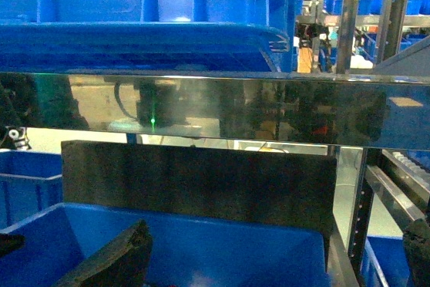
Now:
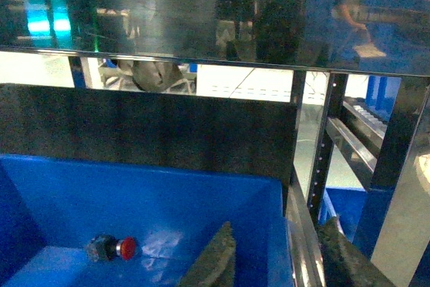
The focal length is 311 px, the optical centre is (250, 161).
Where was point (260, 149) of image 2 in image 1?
[300, 201]
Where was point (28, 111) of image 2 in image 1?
[91, 165]
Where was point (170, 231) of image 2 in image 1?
[211, 281]
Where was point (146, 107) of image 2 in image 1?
[193, 161]
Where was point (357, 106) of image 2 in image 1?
[396, 152]
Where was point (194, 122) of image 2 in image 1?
[237, 175]
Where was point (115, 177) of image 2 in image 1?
[162, 227]
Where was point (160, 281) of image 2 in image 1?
out of view
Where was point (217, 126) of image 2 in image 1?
[259, 178]
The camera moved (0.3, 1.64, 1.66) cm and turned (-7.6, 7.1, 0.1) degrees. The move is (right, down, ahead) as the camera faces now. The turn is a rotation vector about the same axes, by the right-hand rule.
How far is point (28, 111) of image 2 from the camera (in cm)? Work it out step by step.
In image 1: (91, 165)
Lens distortion: small
With the camera's turn undone = (91, 165) rotated by (7.6, -7.1, -0.1) degrees = (37, 123)
Parallax in y = 123 - 111 = 12 px
Pixels from centre = 123 - 161 = -38 px
Depth = (focal length × move down - pixels from centre × move ahead) / parallax = (311 × 1.64 - (-38) × 1.66) / 12 = (510.04 - (-63.08)) / 12 = 573.12 / 12 = 47.8 cm
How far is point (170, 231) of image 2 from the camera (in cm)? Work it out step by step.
In image 1: (211, 281)
Lens distortion: small
With the camera's turn undone = (211, 281) rotated by (7.6, -7.1, -0.1) degrees = (174, 238)
Parallax in y = 238 - 231 = 7 px, too small to triangulate
Depth by eye ≈ 51.6 cm
